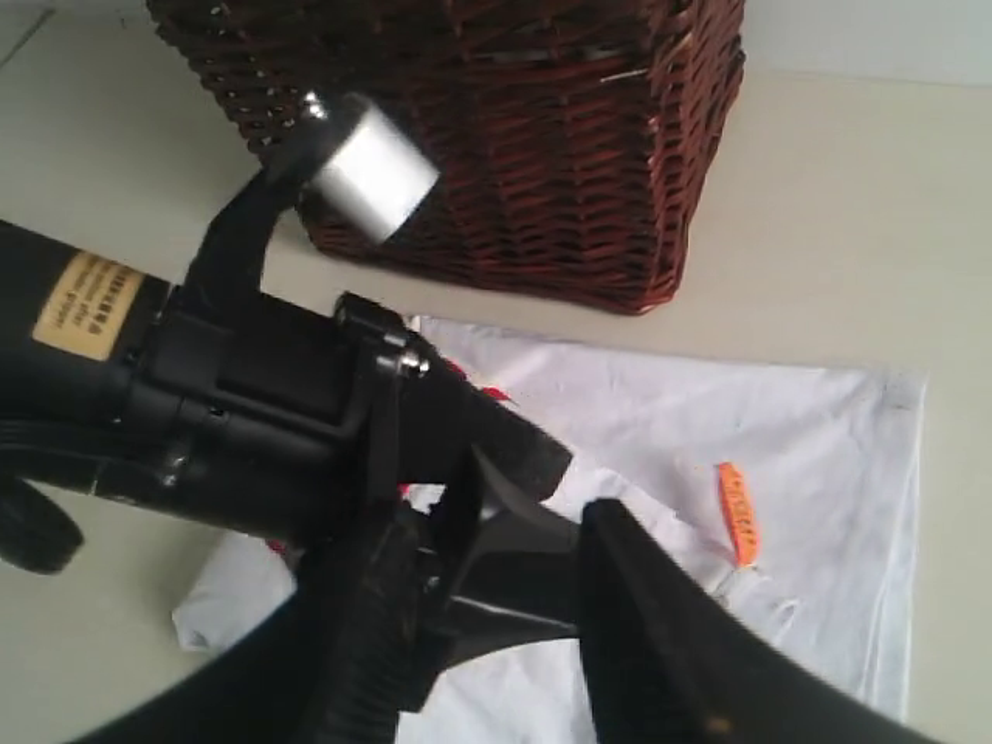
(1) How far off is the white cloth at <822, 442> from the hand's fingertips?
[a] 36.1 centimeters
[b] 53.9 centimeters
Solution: [a]
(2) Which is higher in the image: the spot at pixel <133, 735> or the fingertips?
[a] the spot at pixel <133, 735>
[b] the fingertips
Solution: [b]
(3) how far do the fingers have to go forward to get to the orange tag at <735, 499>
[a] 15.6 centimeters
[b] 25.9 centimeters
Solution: [b]
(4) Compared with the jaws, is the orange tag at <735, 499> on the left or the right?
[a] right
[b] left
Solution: [a]
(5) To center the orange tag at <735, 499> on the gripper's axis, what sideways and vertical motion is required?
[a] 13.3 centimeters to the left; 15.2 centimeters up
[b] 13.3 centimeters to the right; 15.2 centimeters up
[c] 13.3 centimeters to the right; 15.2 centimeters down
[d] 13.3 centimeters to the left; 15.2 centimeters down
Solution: [c]
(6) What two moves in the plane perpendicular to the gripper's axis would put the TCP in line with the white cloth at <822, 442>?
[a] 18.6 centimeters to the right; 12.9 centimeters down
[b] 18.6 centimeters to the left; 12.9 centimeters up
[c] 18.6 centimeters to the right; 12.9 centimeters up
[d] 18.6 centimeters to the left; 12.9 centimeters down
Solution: [a]
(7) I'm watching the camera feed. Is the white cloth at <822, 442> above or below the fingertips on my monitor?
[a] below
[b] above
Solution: [b]
